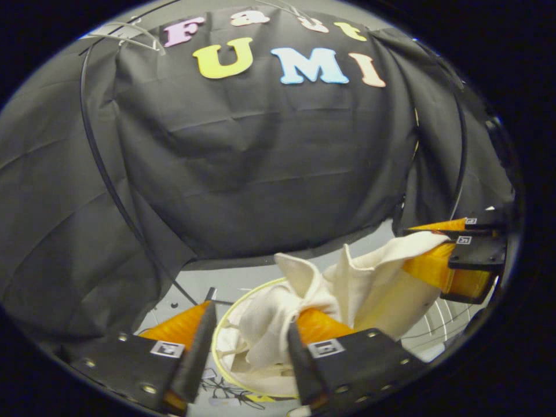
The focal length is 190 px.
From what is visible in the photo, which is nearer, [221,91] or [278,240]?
[221,91]

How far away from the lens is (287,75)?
0.555 m

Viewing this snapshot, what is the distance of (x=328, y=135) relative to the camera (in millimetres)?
717

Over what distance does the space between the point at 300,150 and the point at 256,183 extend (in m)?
0.258

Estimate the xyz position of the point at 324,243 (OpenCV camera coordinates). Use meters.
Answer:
(0.288, 0.237, 1.086)

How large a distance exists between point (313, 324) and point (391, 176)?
97.8cm

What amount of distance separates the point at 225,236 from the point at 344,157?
77.9cm

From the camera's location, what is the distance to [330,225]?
1.010 meters

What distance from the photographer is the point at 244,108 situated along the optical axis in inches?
24.62

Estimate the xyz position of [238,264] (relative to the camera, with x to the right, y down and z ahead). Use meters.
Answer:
(-0.229, 0.382, 1.046)

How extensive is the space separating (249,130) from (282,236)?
0.645 metres

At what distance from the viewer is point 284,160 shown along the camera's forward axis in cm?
77.0

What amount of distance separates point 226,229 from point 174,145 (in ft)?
1.841

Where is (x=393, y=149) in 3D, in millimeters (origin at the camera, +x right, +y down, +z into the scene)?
(594, -326, 758)

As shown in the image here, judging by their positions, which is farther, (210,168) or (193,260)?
(193,260)

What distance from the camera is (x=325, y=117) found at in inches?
26.49

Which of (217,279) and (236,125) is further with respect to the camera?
(217,279)

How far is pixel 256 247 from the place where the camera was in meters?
1.060

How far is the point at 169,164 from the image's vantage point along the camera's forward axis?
0.716 metres

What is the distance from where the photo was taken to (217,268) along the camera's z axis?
3.408 ft

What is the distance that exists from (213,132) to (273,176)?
0.340 m
